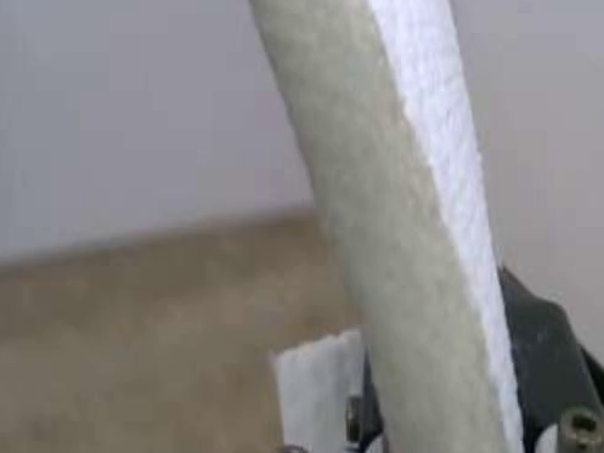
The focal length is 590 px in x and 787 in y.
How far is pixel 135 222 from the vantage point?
3.708ft

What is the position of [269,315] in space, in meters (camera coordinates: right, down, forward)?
(-0.058, 0.130, 1.155)

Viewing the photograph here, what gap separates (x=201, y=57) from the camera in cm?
107.8

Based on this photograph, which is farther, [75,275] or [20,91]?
[75,275]

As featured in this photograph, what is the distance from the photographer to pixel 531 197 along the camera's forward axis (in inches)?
48.39

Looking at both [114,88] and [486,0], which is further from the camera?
[486,0]

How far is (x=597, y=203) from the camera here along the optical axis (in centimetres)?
109.7

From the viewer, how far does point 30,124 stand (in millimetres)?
989

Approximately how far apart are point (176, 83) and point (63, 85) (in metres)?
0.173

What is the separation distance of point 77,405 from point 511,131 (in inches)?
36.76

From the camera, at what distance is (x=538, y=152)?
47.49 inches

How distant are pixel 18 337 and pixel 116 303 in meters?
0.156

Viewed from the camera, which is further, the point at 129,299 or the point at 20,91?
the point at 129,299

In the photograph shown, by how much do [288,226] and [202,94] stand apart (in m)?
0.349

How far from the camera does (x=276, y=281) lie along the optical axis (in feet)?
4.034

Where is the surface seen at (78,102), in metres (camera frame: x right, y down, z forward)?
(-0.342, -0.142, 1.011)

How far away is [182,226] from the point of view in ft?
3.877
